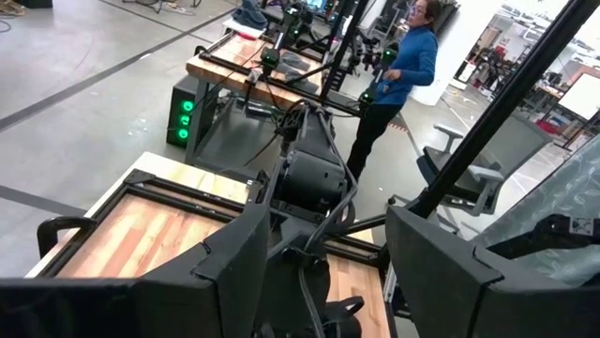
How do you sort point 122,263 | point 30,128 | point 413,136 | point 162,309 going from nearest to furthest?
point 162,309
point 122,263
point 30,128
point 413,136

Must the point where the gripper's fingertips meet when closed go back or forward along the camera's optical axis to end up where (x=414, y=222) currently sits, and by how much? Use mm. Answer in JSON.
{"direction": "back", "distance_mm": 19}

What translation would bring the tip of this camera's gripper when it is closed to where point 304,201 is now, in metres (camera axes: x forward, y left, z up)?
(0.206, 0.008, -0.012)

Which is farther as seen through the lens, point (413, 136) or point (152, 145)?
point (413, 136)

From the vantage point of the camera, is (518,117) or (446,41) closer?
(518,117)

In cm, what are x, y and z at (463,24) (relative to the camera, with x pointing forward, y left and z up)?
(465.9, -250.6, 227.1)

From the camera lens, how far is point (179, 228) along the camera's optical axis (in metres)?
0.76

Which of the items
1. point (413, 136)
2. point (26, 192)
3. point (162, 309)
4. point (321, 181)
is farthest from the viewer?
point (413, 136)

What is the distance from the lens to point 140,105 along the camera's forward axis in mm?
2660

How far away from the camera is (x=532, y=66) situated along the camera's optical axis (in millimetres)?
548

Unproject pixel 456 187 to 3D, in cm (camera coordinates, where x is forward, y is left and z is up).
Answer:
(223.1, -113.8, -11.6)

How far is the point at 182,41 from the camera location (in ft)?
13.49

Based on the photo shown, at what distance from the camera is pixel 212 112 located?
2.33 m

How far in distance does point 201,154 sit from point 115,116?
0.81 metres

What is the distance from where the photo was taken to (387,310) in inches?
31.27

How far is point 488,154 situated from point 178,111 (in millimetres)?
2312

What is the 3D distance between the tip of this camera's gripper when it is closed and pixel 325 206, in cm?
21.0

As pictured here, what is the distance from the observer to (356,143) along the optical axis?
94.71 inches

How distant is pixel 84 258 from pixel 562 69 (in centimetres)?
576.7

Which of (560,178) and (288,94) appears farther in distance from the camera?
(560,178)

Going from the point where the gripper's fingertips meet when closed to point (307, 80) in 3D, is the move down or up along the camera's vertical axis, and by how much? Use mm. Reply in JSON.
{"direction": "up", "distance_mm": 600}

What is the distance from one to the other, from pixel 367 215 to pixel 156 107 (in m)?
2.10

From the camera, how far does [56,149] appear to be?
1978 mm

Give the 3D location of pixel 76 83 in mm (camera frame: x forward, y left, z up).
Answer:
(2602, 1955, 766)

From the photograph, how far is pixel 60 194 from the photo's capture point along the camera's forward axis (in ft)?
5.68

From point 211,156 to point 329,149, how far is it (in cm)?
207.5

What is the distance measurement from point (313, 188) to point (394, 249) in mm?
215
